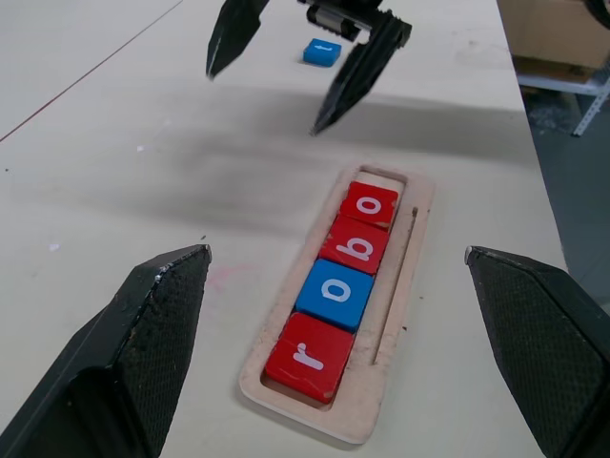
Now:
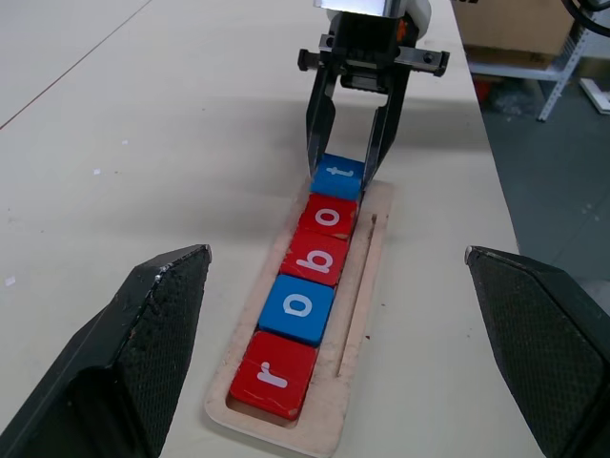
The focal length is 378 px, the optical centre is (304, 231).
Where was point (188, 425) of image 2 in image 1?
[221, 398]
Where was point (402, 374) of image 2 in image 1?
[440, 368]
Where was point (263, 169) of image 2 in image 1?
[303, 156]
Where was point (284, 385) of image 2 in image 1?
[320, 367]
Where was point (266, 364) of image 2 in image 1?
[302, 346]
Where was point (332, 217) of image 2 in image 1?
[373, 205]
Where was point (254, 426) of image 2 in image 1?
[289, 405]
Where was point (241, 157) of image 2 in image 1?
[282, 143]
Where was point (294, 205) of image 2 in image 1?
[334, 193]
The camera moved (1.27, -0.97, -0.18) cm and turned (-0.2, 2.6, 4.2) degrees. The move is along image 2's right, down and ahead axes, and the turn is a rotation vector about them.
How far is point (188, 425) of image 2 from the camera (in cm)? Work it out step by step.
Same point in image 1: (221, 398)
Lens distortion: small
Without the rotation = (221, 398) rotated by (0.2, -2.6, -4.2) degrees = (216, 404)
Disparity in x = 216 − 188 = 28 px
Pixels from centre = 216 − 304 = -88 px
Depth = (focal length × move right − pixels from centre × move ahead) ÷ disparity = (378 × 1.27 − (-88) × (-0.18)) ÷ 28 = (480.06 − 15.84) ÷ 28 = 464.22 ÷ 28 = 16.6 cm
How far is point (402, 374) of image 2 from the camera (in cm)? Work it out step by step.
Same point in image 1: (440, 368)
Lens distortion: small
Without the rotation = (440, 368) rotated by (0.2, -2.6, -4.2) degrees = (430, 355)
Disparity in x = 430 − 402 = 28 px
Pixels from centre = 430 − 304 = 126 px
Depth = (focal length × move right − pixels from centre × move ahead) ÷ disparity = (378 × 1.27 − 126 × (-0.18)) ÷ 28 = (480.06 − (-22.68)) ÷ 28 = 502.74 ÷ 28 = 18.0 cm
